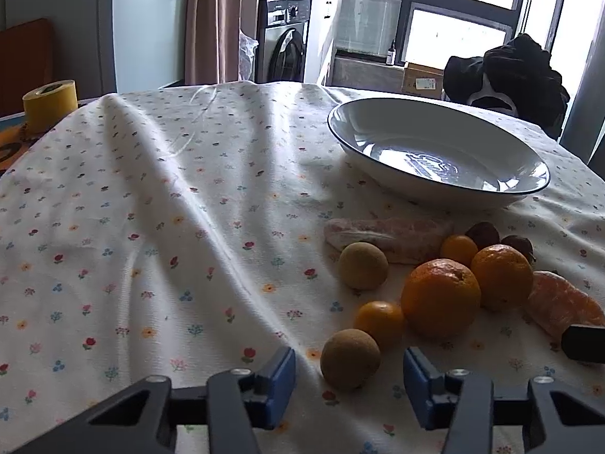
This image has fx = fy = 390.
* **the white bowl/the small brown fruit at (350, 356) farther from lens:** the white bowl
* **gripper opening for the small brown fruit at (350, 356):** 2.7 cm
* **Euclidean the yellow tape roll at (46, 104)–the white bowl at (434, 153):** 47.6 cm
